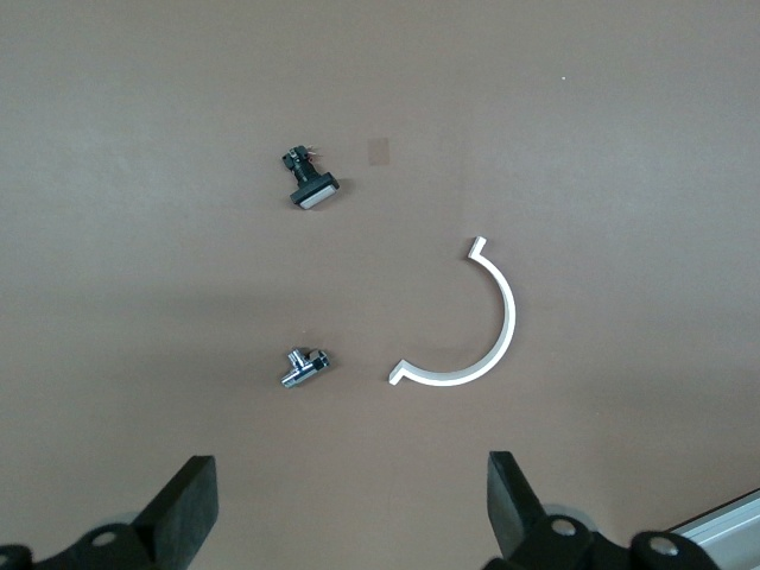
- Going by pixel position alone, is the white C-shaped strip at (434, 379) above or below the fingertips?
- above
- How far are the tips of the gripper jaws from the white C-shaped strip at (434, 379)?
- 38.2 centimeters
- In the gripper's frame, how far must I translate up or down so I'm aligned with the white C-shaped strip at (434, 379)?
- down by 7.4 centimeters
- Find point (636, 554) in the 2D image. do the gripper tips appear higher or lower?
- higher
